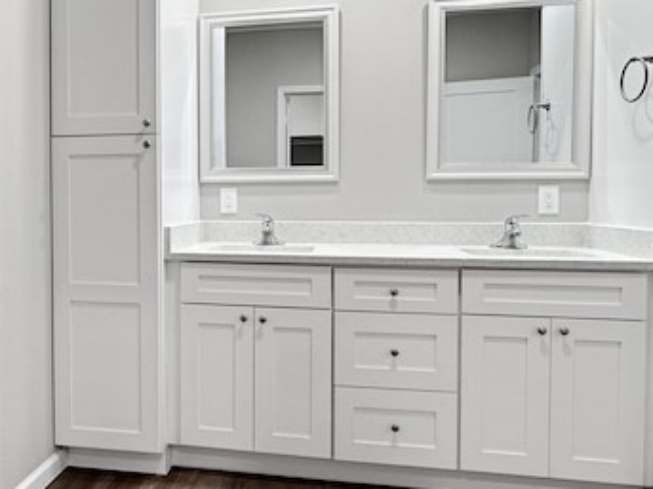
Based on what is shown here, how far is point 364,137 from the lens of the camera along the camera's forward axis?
263cm

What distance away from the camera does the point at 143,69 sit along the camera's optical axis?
2.02 meters

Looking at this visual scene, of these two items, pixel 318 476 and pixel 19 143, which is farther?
pixel 318 476

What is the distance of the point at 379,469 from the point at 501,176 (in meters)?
1.36

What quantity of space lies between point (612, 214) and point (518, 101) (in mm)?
611

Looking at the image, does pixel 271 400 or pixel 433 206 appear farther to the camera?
pixel 433 206

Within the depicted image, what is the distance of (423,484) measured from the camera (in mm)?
2222

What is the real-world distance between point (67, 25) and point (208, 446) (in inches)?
69.2

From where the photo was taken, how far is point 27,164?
6.15 feet

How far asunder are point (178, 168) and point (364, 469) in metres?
1.42

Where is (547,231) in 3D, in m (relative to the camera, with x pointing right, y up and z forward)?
(0.94, 0.07, 2.62)

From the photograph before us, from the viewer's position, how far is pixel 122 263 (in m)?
2.07

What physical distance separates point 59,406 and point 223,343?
70cm

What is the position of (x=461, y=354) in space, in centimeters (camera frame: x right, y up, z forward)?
(47, -40, 215)

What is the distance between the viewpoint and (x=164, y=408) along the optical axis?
2155 millimetres

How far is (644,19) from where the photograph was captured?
2142 millimetres

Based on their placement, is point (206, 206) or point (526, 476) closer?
point (526, 476)

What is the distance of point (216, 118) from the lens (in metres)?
2.60

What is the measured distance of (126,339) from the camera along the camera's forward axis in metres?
2.10

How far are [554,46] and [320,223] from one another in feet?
4.23

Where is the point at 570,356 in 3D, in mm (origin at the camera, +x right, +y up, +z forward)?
(828, -385, 2128)

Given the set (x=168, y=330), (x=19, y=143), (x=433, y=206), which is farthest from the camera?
(x=433, y=206)

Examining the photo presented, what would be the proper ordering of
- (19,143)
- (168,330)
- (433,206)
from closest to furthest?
(19,143), (168,330), (433,206)
